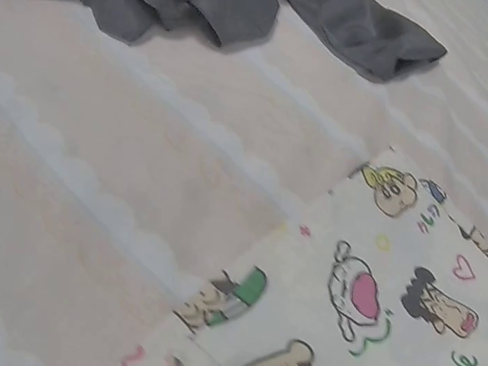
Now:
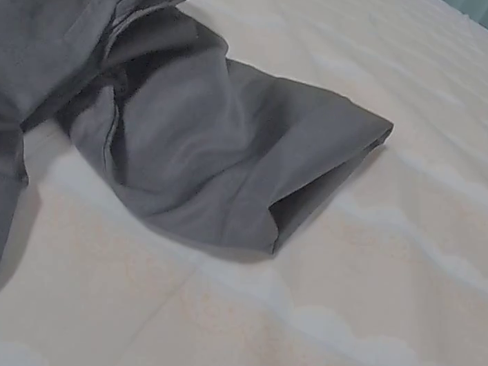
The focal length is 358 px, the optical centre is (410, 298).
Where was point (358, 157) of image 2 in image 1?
[425, 62]
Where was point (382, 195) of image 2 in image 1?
[433, 84]
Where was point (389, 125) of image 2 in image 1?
[444, 51]
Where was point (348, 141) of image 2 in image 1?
[425, 50]
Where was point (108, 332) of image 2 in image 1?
[315, 78]
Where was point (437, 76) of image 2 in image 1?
[475, 39]
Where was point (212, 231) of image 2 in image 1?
[365, 61]
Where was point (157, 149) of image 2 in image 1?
[335, 21]
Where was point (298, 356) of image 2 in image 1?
[391, 121]
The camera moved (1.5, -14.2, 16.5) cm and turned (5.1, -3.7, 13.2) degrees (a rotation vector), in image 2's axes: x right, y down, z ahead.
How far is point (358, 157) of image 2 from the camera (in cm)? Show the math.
Same point in image 1: (425, 62)
Lens distortion: too large to triangulate
Depth: about 20.4 cm
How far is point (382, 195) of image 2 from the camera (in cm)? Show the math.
Same point in image 1: (433, 84)
Lens distortion: too large to triangulate
Depth: about 20.7 cm
